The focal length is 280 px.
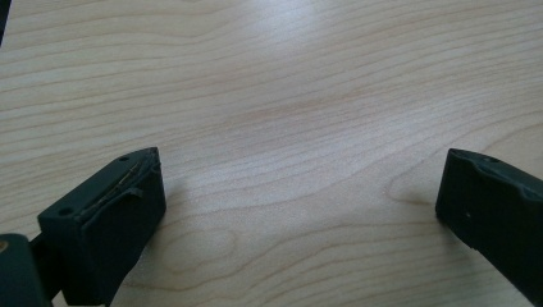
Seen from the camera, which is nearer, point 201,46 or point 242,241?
point 242,241

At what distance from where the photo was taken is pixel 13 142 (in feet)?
0.355

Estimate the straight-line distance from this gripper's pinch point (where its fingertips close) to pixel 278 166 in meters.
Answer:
0.012

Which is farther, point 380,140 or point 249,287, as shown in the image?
point 380,140

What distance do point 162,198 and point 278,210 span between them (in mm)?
39

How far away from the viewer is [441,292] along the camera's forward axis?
0.085m

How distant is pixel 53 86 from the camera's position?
11.9cm

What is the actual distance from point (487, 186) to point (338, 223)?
0.142 feet

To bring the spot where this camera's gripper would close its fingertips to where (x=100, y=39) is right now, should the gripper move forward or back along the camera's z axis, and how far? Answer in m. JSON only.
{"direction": "forward", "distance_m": 0.018}

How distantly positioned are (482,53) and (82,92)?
17.6cm

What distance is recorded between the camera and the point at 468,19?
0.132 meters

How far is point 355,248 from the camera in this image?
91 millimetres

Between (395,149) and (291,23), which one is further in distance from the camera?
(291,23)

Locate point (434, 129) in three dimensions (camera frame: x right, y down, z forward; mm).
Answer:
(64, -9, 108)

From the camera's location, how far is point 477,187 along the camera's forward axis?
0.230ft

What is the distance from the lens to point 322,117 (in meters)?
0.111

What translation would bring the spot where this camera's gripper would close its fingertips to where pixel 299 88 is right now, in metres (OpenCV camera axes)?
(0.002, -0.029, 0.005)

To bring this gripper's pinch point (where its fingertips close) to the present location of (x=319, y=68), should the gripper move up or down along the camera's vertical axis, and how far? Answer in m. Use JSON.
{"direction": "up", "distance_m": 0.039}

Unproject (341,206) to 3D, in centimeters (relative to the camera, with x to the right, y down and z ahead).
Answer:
(2.4, 1.8, 9.7)

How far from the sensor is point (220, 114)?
0.112 m

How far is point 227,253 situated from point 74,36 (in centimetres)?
12.5

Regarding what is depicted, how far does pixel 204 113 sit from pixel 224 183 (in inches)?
1.24

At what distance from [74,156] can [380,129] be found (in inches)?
4.67

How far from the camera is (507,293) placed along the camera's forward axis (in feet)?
0.278

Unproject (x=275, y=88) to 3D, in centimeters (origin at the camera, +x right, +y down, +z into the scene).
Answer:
(0.2, -2.7, 11.7)

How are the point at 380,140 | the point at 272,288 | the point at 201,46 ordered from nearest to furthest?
the point at 272,288
the point at 380,140
the point at 201,46

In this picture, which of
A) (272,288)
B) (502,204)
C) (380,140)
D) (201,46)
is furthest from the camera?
(201,46)
